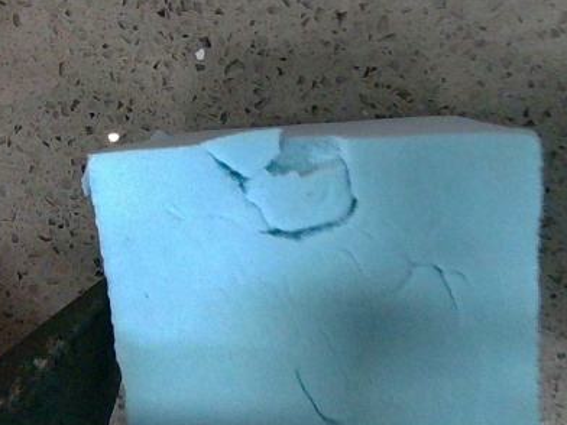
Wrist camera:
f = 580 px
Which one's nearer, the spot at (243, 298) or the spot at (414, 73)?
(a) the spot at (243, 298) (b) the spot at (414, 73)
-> a
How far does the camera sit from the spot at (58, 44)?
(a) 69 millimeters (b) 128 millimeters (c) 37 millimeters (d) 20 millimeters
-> b
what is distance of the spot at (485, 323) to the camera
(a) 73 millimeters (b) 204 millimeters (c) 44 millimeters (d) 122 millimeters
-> a
